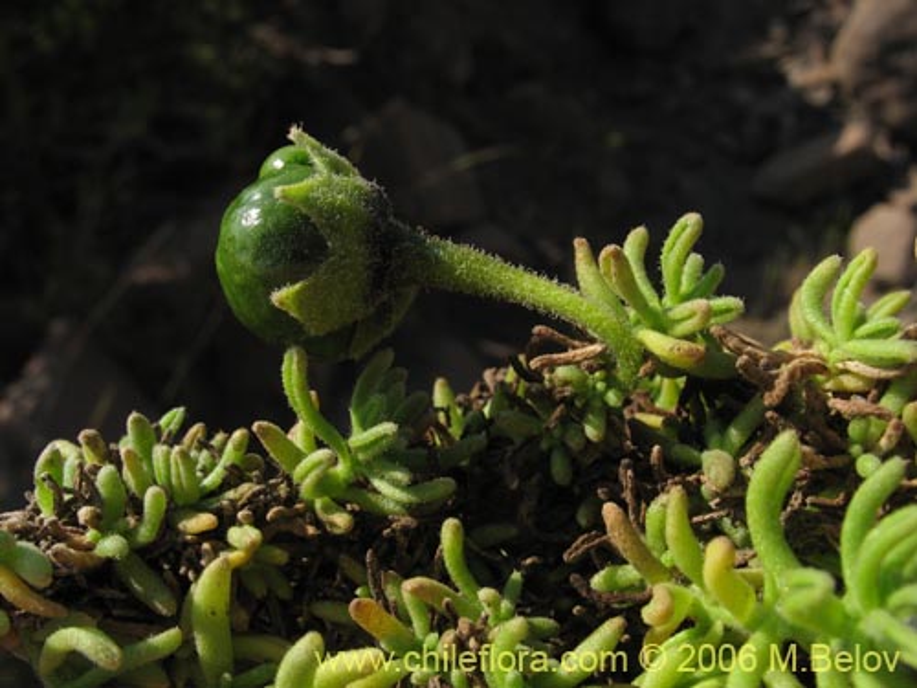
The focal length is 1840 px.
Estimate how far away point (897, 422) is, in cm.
8.6
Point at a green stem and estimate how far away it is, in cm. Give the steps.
Location: (521, 292)
Edge pixels: (408, 243), (639, 345)
Span in the image = √((639 - 408)² + (345 - 243)²) = 253 px
True span ≈ 1.3 cm
Depth = focal length · true span / span in the image = 1840 · 1.3 / 253 = 9.5 cm
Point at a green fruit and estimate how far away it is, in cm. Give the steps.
Location: (312, 254)
Edge pixels: (272, 153), (353, 356)
Span in the image = √((353 - 272)² + (356 - 153)²) = 219 px
True span ≈ 1.1 cm
Depth = focal length · true span / span in the image = 1840 · 1.1 / 219 = 9.2 cm
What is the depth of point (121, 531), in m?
0.09
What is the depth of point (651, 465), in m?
0.09
